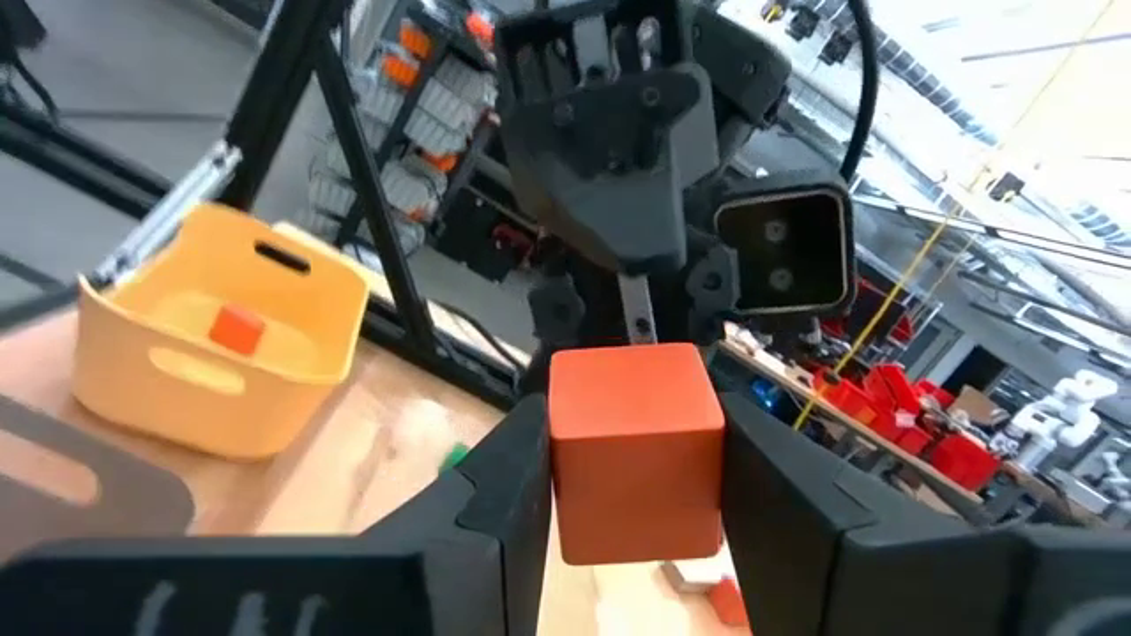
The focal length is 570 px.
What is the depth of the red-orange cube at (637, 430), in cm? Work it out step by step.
Actual size ≈ 3.7 cm
Edge pixels: (632, 348), (645, 559)
Apparent size = √((645 - 632)² + (559 - 348)²) = 211 px
Depth = focal length × actual size / apparent size = 570 × 3.7 / 211 = 10.0 cm
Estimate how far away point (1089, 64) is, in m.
3.354
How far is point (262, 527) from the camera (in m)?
0.317
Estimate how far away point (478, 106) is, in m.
2.484
